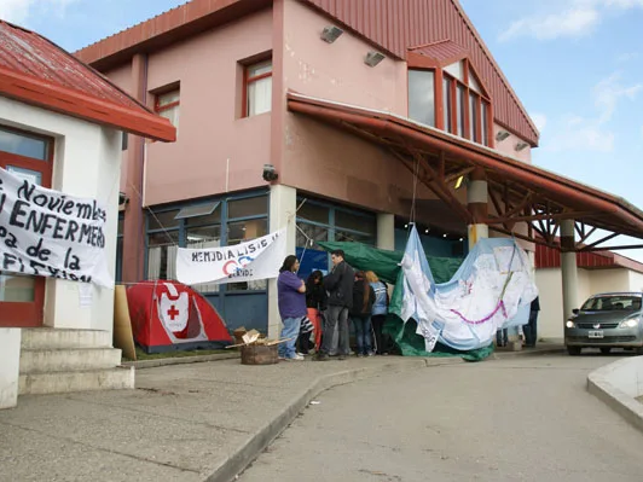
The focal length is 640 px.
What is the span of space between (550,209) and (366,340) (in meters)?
8.83

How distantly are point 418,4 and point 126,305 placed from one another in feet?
40.8

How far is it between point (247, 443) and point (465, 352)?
9.18m

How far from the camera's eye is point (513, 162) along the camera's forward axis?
13.6 metres

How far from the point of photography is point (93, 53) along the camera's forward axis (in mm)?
16929

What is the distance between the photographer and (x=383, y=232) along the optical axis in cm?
1625

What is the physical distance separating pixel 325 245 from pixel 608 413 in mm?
6841

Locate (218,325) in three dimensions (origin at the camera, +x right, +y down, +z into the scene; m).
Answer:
(-2.02, 1.65, 12.56)

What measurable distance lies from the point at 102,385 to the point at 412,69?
12.9 m

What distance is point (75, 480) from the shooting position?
3.79 m

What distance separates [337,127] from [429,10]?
6355 mm

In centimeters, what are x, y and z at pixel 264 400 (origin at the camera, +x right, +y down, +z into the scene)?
(-61, 170, 683)

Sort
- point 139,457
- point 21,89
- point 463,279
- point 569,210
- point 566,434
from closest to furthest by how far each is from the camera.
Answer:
point 139,457 < point 566,434 < point 21,89 < point 463,279 < point 569,210

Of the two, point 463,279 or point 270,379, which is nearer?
point 270,379

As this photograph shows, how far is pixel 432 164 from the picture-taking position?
1670cm

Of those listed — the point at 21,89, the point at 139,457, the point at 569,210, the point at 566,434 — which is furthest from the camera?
the point at 569,210

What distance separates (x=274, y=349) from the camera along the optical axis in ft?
34.3

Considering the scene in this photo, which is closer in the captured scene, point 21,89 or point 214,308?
point 21,89

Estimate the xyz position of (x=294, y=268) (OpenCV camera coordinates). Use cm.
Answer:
(-48, 49, 1133)

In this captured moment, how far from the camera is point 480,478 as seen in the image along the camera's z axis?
4573mm

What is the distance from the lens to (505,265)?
14.4m

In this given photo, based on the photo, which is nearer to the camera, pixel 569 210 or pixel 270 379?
pixel 270 379

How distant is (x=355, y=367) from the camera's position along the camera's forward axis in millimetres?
10065
